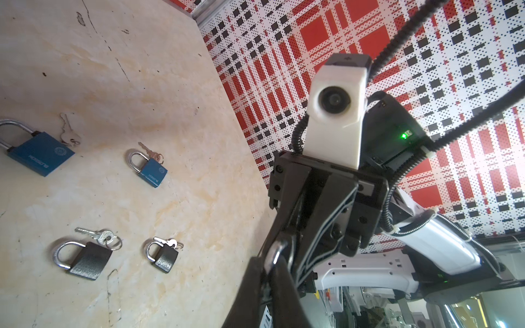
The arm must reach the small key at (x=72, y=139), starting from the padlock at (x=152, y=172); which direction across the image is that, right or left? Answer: left
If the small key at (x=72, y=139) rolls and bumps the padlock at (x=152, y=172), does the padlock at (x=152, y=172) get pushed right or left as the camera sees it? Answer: right
